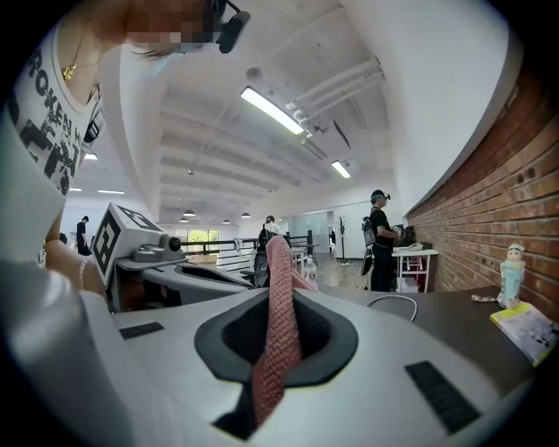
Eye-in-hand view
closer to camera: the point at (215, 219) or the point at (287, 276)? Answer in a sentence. The point at (287, 276) is closer.
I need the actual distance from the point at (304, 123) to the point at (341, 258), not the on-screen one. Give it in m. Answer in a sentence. It's about 4.86 meters.
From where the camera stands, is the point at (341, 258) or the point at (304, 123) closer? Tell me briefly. The point at (304, 123).
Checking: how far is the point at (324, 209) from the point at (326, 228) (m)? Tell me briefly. Roughly 0.80 meters.
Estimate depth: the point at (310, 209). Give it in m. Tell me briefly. 5.64 meters or so.
